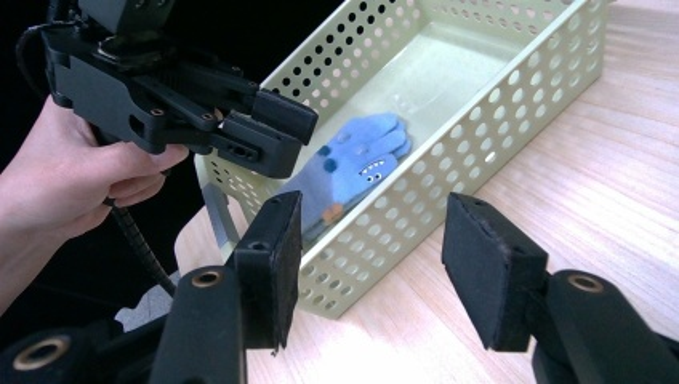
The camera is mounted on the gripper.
The surface at column 297, row 240 closer than the surface at column 95, row 268?
Yes.
The surface at column 556, row 87 closer than the surface at column 56, row 50?
No.
The surface at column 415, row 330 closer than the surface at column 324, row 31?
Yes.
Is the surface at column 487, row 229 less than 16 centimetres out from the lens?
Yes.
